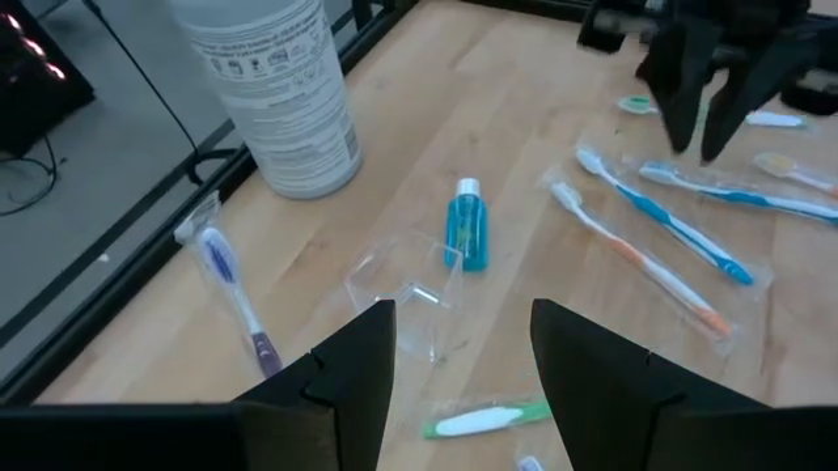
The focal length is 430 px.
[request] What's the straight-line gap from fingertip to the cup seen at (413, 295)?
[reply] 253 mm.
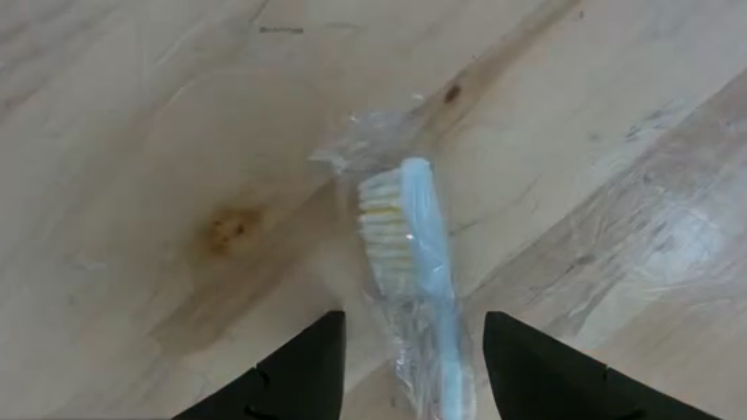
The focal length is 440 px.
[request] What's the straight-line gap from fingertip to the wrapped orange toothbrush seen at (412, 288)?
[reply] 14 mm.
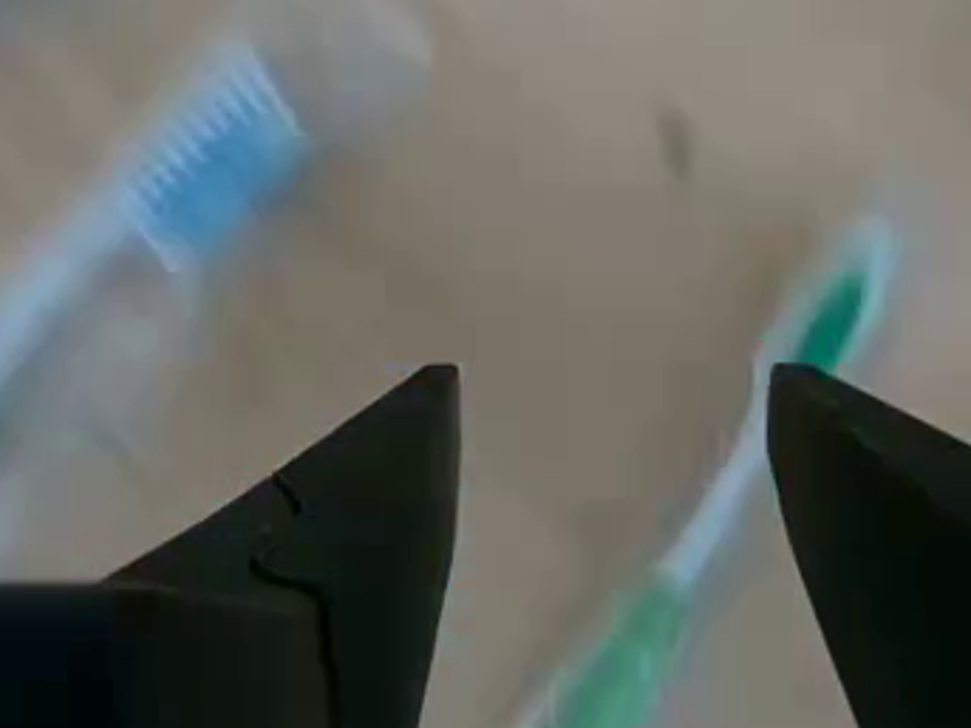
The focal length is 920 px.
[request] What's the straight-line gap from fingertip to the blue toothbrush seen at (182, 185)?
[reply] 73 mm.
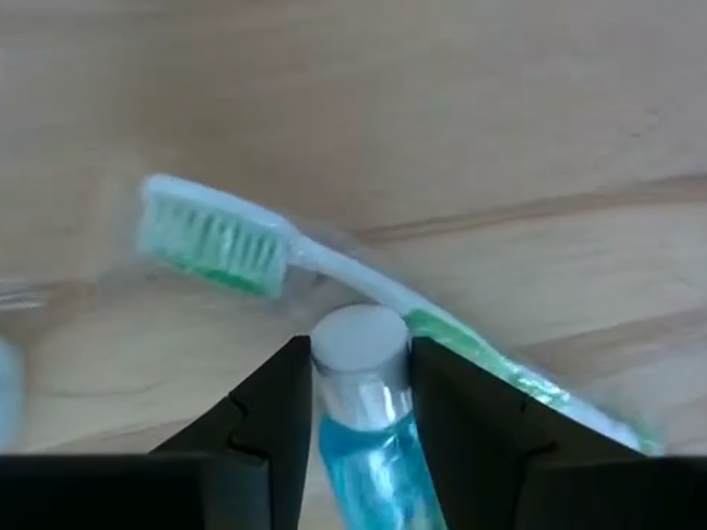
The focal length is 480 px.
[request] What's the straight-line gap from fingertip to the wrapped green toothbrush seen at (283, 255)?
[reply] 29 mm.
